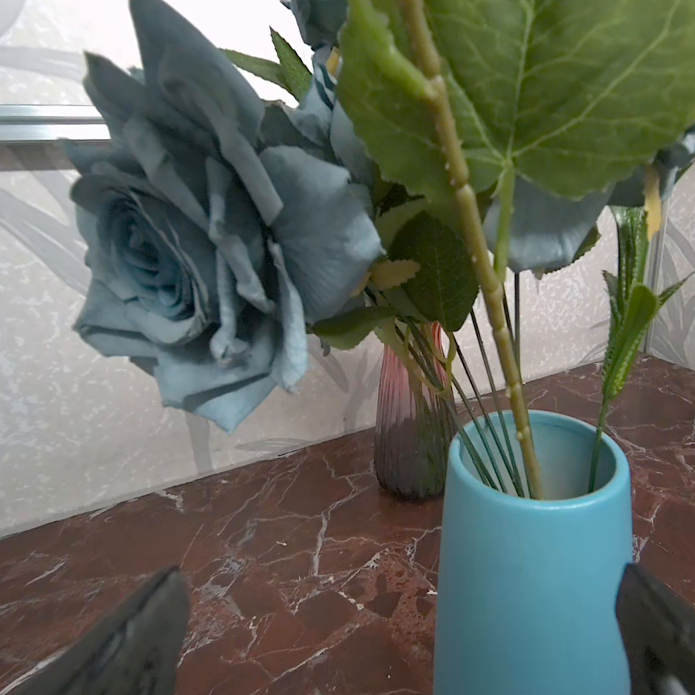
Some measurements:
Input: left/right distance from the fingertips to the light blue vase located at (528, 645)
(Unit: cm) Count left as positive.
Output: -4.5
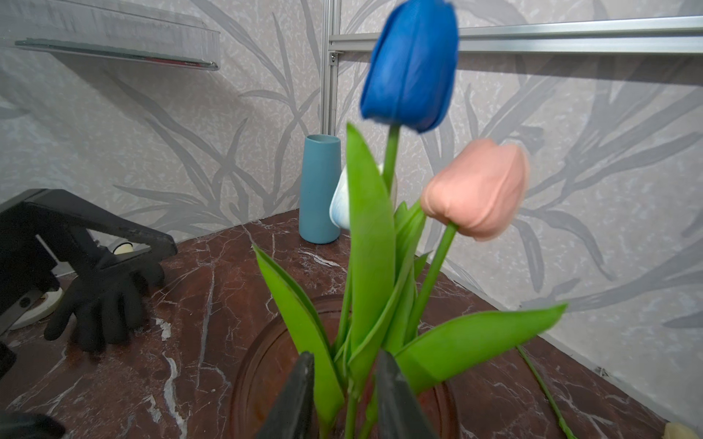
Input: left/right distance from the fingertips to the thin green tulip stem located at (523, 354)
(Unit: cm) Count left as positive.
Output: -26.8
